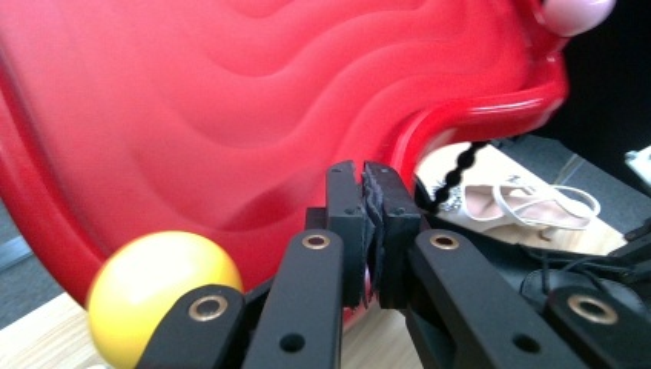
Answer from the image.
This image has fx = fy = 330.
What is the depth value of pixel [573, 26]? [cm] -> 17.7 centimeters.
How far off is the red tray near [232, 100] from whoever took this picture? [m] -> 0.124 meters.
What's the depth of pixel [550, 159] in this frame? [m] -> 1.506 meters.
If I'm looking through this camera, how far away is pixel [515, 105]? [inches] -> 6.2 inches.
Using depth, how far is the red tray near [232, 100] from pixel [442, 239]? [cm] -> 9.0 centimeters.
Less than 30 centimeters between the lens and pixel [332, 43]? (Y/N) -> Y.
